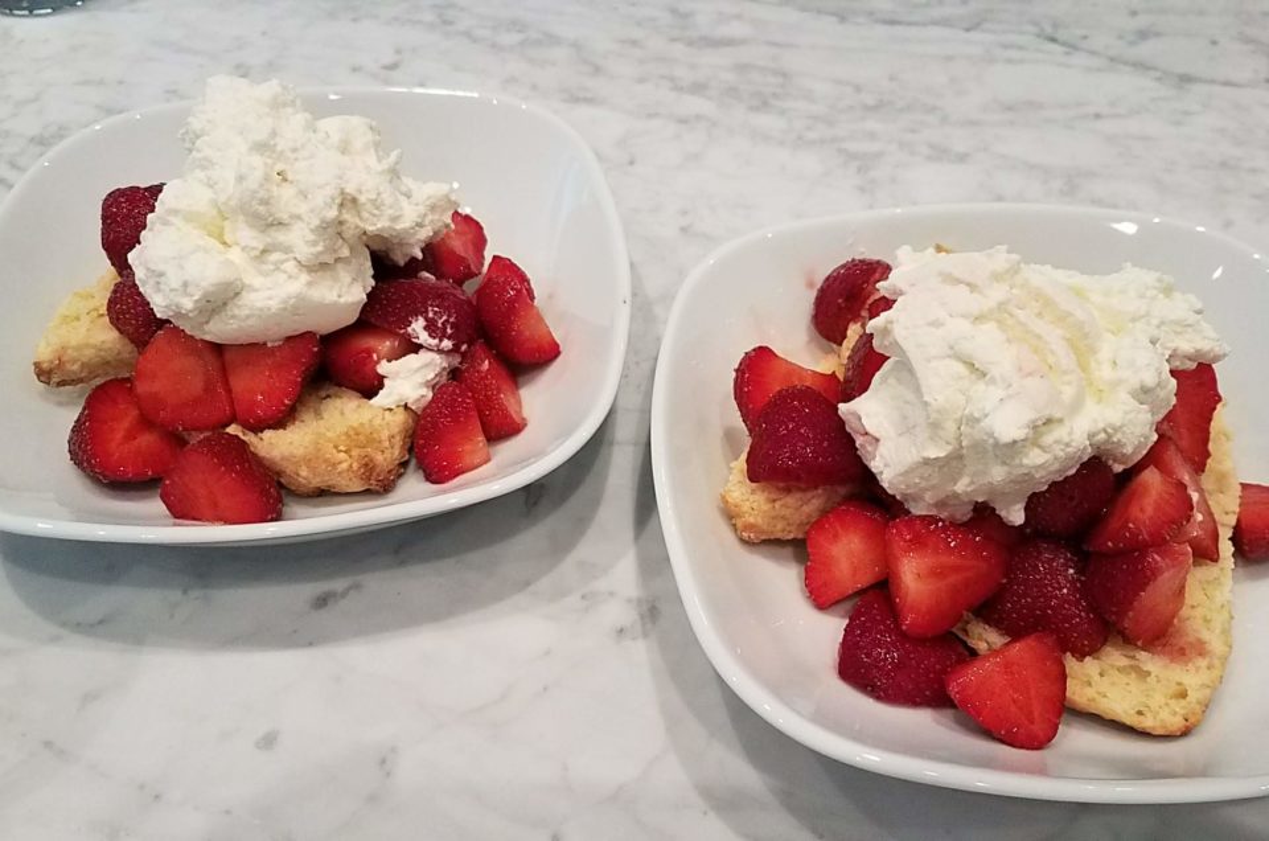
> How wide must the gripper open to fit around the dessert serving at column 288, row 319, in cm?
It measures about 13 centimeters.
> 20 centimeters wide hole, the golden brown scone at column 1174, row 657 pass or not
yes
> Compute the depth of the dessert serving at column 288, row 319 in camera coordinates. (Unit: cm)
39 centimeters from the camera.
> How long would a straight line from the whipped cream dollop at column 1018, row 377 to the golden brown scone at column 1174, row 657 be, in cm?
Estimated: 8 centimeters.
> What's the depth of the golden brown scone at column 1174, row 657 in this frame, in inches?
The camera is 14 inches from the golden brown scone at column 1174, row 657.
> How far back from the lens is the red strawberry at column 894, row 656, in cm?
It's 36 centimeters away.
